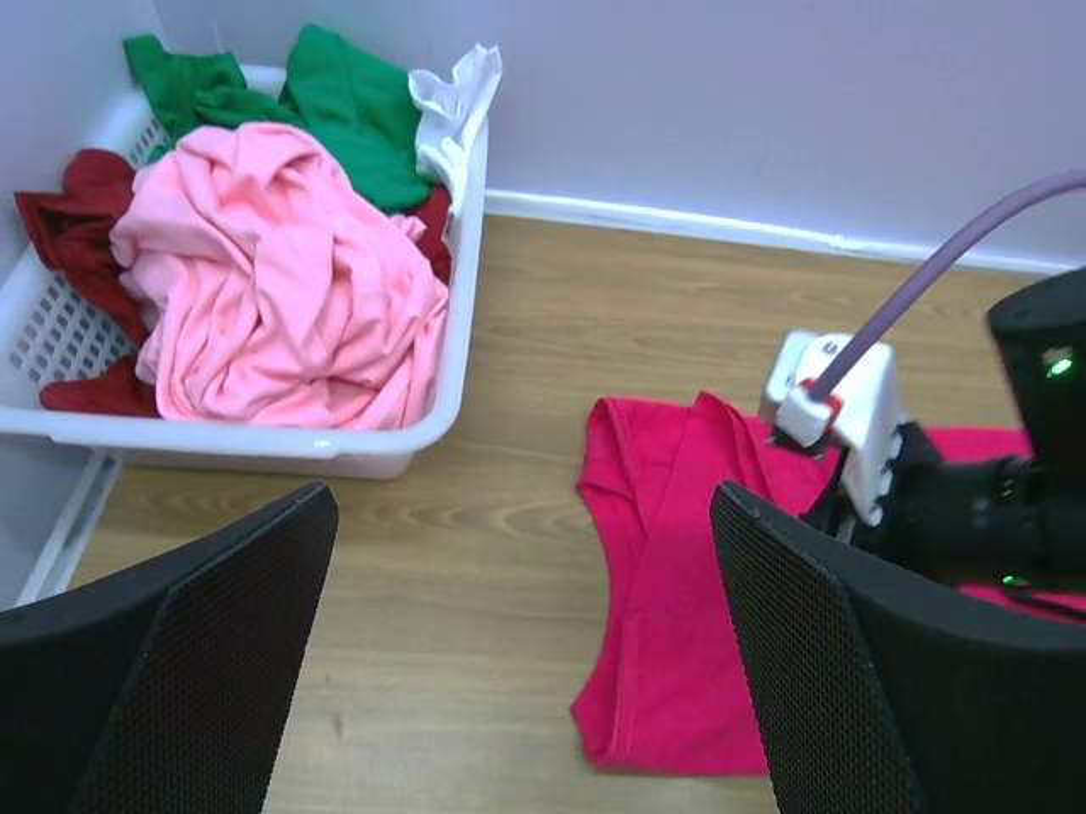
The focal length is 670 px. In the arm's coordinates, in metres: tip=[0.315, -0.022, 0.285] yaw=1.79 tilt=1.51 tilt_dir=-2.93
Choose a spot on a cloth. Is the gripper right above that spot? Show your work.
Cloth: at (296, 306)
Going straight down, the gripper lands at: (480, 737)
Gap right in the picture ≈ -0.116 m
Gap up in the picture ≈ 0.191 m
Picture right, in the arm's axes = (cos(yaw), sin(yaw)) = (cos(1.79), sin(1.79)) = (-0.217, 0.976)
Picture up, in the arm's axes = (-sin(yaw), cos(yaw)) = (-0.976, -0.217)
Move = gap right * picture right + gap up * picture up = -0.116 * (-0.217, 0.976) + 0.191 * (-0.976, -0.217) = (-0.161, -0.155) m
Goal = tip + move = (0.315, -0.022) + (-0.161, -0.155) = (0.154, -0.177) m
Length of the move = sqrt((-0.161)^2 + (-0.155)^2) = 0.223 m
Lined up (within 0.02 m)? 0.223 >= 0.02, so no
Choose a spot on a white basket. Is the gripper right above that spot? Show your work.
White basket: at (58, 338)
Going straight down, the gripper lands at: (480, 737)
Gap right in the picture ≈ -0.270 m
Gap up in the picture ≈ 0.200 m
Picture right, in the arm's axes = (cos(yaw), sin(yaw)) = (cos(1.79), sin(1.79)) = (-0.217, 0.976)
Picture up, in the arm's axes = (-sin(yaw), cos(yaw)) = (-0.976, -0.217)
Move = gap right * picture right + gap up * picture up = -0.270 * (-0.217, 0.976) + 0.200 * (-0.976, -0.217) = (-0.137, -0.307) m
Goal = tip + move = (0.315, -0.022) + (-0.137, -0.307) = (0.178, -0.329) m
Length of the move = sqrt((-0.137)^2 + (-0.307)^2) = 0.336 m
Lined up (within 0.02 m)? 0.336 >= 0.02, so no
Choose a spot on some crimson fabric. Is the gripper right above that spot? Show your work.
Crimson fabric: at (662, 704)
Going straight down, the gripper lands at: (480, 737)
Gap right in the picture ≈ 0.101 m
Gap up in the picture ≈ 0.016 m
Picture right, in the arm's axes = (cos(yaw), sin(yaw)) = (cos(1.79), sin(1.79)) = (-0.217, 0.976)
Picture up, in the arm's axes = (-sin(yaw), cos(yaw)) = (-0.976, -0.217)
Move = gap right * picture right + gap up * picture up = 0.101 * (-0.217, 0.976) + 0.016 * (-0.976, -0.217) = (-0.038, 0.095) m
Goal = tip + move = (0.315, -0.022) + (-0.038, 0.095) = (0.277, 0.073) m
Length of the move = sqrt((-0.038)^2 + 0.095^2) = 0.102 m
Lined up (within 0.02 m)? 0.102 >= 0.02, so no
